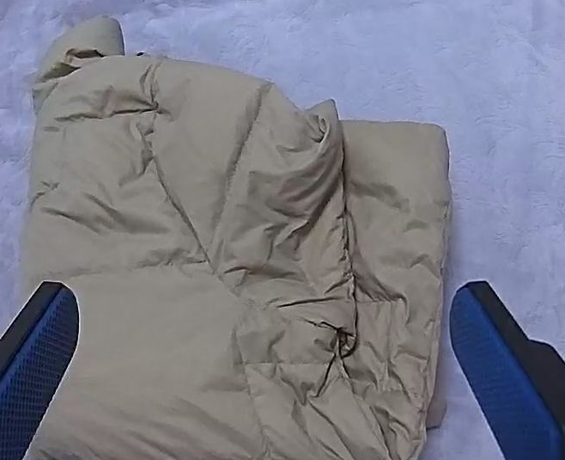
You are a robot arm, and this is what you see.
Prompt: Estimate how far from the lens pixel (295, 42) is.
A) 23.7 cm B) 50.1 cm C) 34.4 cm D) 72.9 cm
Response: B)

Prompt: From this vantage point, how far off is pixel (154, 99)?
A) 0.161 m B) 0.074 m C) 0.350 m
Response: C)

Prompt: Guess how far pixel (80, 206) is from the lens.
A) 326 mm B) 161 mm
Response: A)

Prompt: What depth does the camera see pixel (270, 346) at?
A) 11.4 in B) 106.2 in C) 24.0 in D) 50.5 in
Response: A)

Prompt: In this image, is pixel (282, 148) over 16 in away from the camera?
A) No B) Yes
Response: A)

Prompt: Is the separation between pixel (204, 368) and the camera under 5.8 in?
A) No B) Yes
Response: A)

